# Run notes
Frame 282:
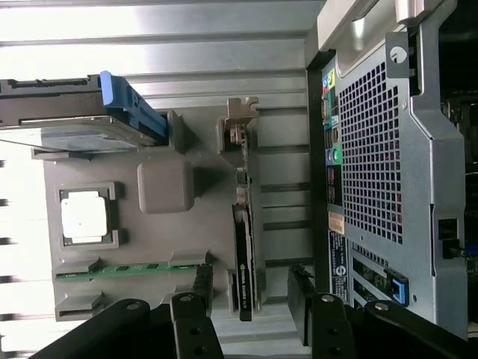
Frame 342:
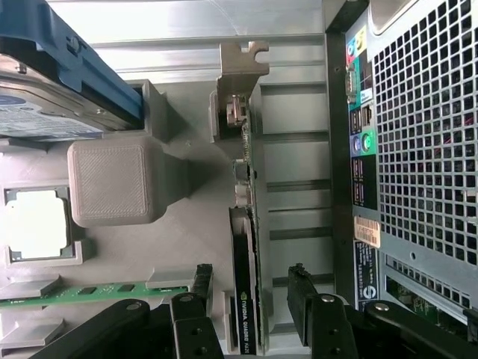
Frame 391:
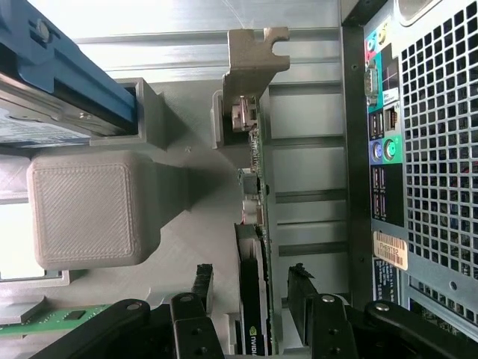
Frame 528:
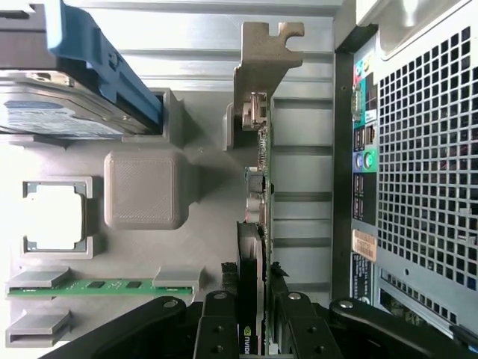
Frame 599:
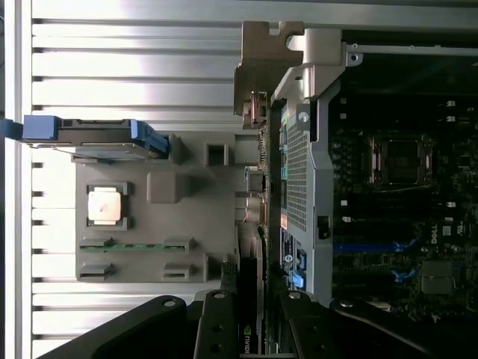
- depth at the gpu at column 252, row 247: 13.8 centimeters
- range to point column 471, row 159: 40.6 centimeters
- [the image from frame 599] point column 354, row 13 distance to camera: 41.7 centimeters
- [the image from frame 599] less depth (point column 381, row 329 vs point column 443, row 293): Point column 381, row 329
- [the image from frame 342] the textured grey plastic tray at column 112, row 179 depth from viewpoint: 9.4 centimeters
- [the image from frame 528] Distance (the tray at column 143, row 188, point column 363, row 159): 17.3 centimeters
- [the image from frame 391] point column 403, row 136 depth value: 16.3 centimeters
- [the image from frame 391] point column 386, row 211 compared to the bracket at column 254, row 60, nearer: The bracket at column 254, row 60
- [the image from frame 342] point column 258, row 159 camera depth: 23.7 centimeters
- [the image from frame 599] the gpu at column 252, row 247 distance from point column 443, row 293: 39.8 centimeters
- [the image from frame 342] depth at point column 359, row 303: 22.9 centimeters
